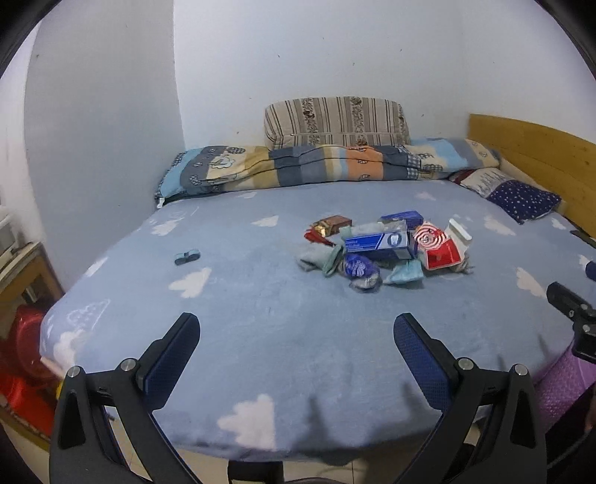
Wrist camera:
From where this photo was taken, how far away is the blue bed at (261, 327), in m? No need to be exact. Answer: 0.32 meters
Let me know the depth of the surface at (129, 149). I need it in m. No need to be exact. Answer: 0.74 meters
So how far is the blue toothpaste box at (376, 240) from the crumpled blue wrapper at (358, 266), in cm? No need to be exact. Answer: 6 centimeters
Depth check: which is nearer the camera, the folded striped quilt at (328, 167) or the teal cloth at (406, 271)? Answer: The teal cloth
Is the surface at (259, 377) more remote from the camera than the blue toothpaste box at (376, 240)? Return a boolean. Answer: False
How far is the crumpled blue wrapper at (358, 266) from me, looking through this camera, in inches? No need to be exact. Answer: 15 inches
